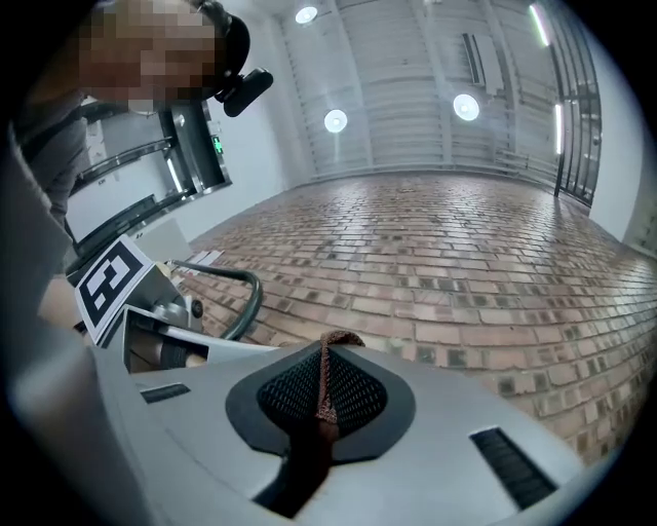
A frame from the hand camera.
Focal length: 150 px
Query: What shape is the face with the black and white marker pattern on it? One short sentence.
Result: The marker face is square.
Query: i need the depth for the spot at column 345, row 117
Result: 9 ft
Query: Seen from the camera, which is farther off, the rail at column 255, row 298 or the spot at column 410, row 194?
Result: The spot at column 410, row 194
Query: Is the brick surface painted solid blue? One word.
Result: No
Query: Can you tell how far the spot at column 379, row 142 is from the camera?
Result: 11 ft
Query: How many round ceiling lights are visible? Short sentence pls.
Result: There are three round ceiling lights.
